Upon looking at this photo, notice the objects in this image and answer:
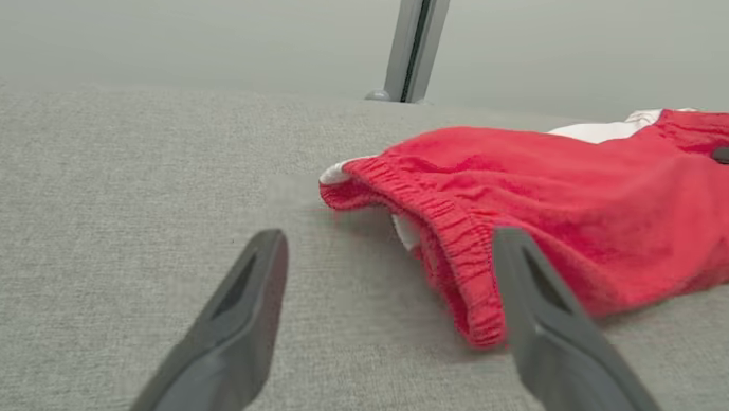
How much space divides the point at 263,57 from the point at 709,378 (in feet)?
2.114

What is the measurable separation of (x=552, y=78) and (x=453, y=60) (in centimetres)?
16.7

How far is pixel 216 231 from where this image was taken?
257 mm

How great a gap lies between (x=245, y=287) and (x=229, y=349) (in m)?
0.015

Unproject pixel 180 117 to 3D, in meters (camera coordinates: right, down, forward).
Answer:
(-0.122, -0.059, 0.355)

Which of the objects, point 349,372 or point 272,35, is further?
point 272,35

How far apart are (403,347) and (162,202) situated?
144 millimetres

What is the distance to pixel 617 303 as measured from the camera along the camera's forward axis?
244mm

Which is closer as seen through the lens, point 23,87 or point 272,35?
point 23,87

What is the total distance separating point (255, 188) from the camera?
11.45 inches

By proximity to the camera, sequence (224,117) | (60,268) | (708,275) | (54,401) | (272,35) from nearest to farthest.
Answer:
(54,401) → (60,268) → (708,275) → (224,117) → (272,35)

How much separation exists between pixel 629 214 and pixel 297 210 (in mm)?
171

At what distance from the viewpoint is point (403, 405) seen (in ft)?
0.635

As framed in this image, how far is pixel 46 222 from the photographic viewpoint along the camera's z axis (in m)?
0.246

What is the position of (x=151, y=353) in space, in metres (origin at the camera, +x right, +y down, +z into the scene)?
(-0.078, 0.055, 0.198)

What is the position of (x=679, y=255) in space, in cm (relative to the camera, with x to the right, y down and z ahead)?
(16.4, 2.6, 25.9)

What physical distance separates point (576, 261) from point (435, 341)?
0.246 feet

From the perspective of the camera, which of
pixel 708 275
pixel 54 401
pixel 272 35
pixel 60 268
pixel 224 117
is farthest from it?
pixel 272 35

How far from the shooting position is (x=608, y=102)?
2.716 feet

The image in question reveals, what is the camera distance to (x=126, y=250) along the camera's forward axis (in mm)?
239

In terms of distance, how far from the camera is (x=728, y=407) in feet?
0.698

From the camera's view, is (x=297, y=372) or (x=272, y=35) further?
(x=272, y=35)

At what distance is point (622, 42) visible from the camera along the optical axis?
2.516 feet
